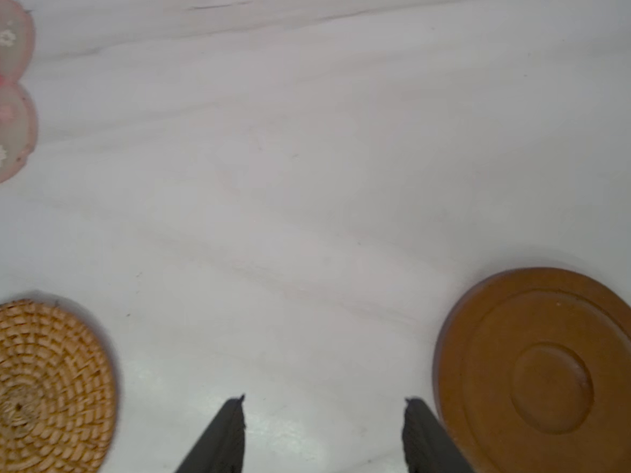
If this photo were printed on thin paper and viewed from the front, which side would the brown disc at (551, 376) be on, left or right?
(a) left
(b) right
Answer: (b) right
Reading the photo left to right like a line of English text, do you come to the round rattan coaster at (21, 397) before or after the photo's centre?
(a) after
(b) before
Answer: (b) before
